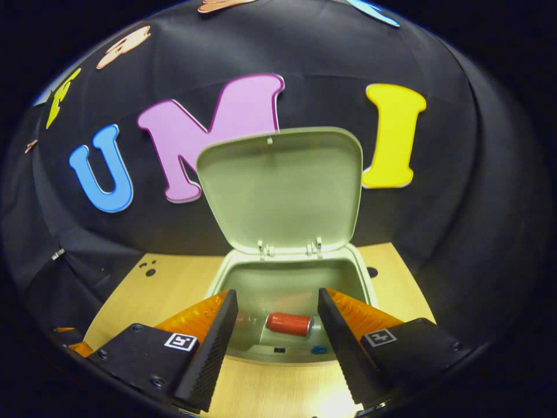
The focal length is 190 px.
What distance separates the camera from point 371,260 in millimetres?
556

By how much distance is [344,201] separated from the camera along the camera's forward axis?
219 mm

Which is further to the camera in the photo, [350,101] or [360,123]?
[360,123]

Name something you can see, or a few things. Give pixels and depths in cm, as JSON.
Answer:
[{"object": "open-lidded bin", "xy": [289, 284], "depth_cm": 34.9}]

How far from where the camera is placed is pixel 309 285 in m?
0.346

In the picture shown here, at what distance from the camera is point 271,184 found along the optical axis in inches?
8.42

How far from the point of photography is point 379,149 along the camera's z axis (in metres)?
0.355

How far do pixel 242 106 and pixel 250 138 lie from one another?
8.02 inches

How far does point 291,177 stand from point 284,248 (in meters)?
0.134

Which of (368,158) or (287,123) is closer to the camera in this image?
(287,123)

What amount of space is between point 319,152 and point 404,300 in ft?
1.648

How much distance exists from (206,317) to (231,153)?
0.569 ft

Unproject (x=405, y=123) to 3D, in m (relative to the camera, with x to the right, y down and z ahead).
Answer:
(0.285, -0.220, 0.302)

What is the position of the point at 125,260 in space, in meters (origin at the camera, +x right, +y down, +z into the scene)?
(-0.775, 0.286, 0.672)

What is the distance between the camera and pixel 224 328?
8.7 centimetres

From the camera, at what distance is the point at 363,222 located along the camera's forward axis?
0.510m

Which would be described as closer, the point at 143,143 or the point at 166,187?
the point at 143,143

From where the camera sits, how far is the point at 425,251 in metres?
0.572
